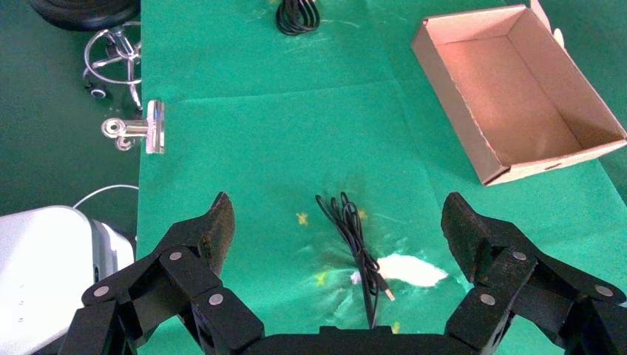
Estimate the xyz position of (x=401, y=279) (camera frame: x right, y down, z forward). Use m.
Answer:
(0.092, 0.105, 0.345)

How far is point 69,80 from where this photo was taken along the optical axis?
1.268 m

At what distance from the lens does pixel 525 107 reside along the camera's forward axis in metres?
0.462

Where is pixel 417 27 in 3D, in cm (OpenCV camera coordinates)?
(16.1, -24.3, 50.8)

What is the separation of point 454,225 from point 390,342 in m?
0.081

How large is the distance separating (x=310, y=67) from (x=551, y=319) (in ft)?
1.380

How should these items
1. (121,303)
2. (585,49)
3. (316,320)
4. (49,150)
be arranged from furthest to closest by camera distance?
(49,150)
(585,49)
(316,320)
(121,303)

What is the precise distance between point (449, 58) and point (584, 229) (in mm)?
292

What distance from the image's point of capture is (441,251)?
0.362 m

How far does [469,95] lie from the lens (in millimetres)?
461

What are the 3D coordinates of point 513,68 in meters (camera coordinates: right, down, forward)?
(0.305, -0.174, 0.492)

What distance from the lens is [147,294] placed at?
92 mm

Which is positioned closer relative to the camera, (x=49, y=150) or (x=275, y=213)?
(x=275, y=213)

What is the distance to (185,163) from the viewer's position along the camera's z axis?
37.8cm

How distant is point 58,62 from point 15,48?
182 millimetres

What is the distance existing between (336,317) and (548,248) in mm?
265

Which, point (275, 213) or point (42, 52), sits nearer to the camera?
point (275, 213)

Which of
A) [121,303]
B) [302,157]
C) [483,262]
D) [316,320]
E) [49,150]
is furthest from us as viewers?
[49,150]

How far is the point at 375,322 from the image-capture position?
0.325 metres

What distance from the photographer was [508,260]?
94 mm

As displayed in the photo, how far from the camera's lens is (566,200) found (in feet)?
1.332

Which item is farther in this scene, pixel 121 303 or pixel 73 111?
pixel 73 111

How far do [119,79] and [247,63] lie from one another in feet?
3.545
